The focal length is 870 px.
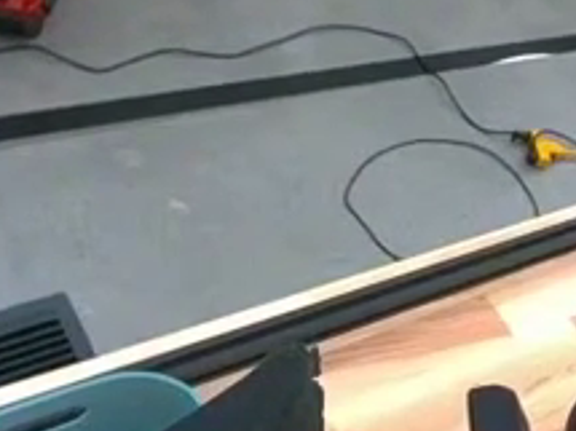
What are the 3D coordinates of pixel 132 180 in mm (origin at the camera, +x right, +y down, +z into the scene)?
(-299, -69, 1812)

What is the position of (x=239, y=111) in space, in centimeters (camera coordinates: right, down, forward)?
(-9.9, -23.5, 201.5)

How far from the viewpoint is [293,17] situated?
7.535ft

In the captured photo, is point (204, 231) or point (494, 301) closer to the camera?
point (494, 301)

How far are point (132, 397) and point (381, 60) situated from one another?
1870mm

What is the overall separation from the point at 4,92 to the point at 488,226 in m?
1.06

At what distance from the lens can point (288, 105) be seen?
205.0cm

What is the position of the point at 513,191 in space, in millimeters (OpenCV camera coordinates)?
(531, -57, 1992)

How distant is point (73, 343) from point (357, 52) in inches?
58.86

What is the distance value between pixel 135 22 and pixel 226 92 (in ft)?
0.97

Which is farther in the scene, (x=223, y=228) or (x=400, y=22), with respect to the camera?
(x=400, y=22)

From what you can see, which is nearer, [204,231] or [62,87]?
[204,231]

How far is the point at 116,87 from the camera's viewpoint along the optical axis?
2.00 m

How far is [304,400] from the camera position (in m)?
0.09

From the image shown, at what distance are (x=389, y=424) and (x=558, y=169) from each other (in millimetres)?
1646

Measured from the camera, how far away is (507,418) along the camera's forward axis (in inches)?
18.27

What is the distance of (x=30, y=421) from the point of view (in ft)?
1.51

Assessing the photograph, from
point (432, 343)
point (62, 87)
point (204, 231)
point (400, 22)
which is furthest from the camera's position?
point (400, 22)

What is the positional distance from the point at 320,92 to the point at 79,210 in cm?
66.3

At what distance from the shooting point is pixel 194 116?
197.4 cm

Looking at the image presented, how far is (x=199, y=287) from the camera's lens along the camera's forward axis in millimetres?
1659

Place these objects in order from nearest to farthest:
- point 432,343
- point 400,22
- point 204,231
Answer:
1. point 432,343
2. point 204,231
3. point 400,22

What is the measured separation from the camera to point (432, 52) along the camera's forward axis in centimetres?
231.5
